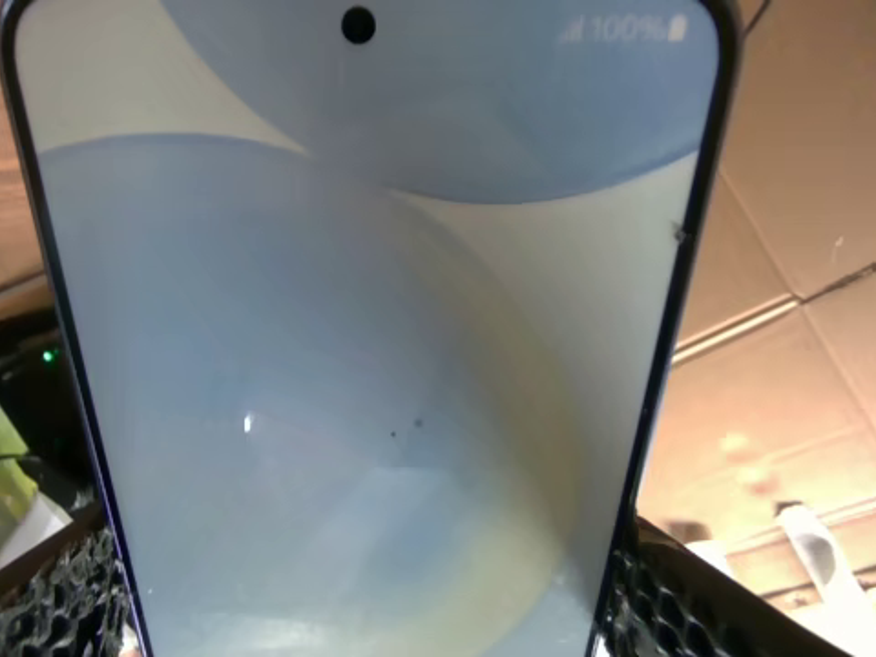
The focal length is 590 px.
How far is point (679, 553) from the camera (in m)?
0.076
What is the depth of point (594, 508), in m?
0.082
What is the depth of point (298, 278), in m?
0.070
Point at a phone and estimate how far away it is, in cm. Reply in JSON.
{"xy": [369, 194], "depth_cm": 6.7}
